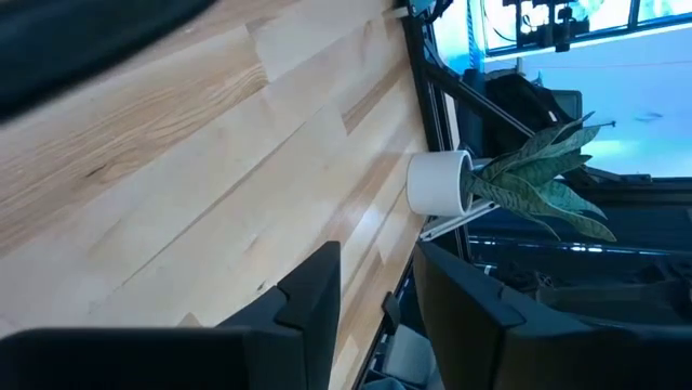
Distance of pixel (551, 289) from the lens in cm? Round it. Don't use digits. sixty-one centimetres
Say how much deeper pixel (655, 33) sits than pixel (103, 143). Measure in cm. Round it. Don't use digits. two hundred eighty-six centimetres
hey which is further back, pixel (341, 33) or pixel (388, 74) pixel (388, 74)
